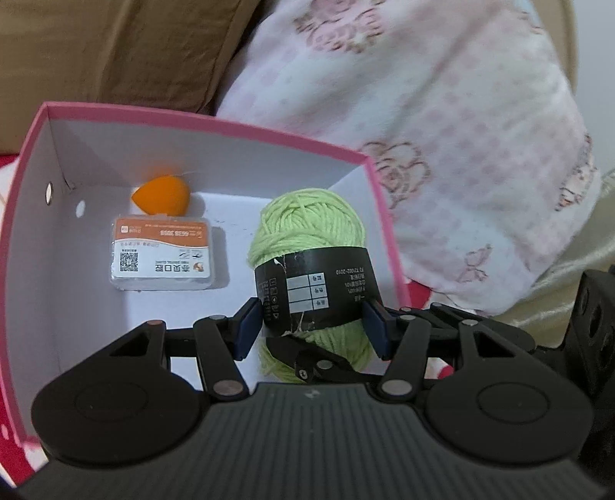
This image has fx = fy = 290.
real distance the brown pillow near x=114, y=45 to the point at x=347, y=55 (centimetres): 18
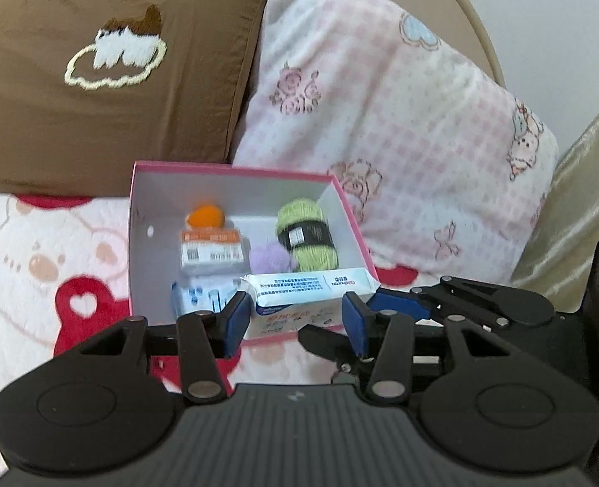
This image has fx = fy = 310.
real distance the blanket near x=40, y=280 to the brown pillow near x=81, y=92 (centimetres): 25
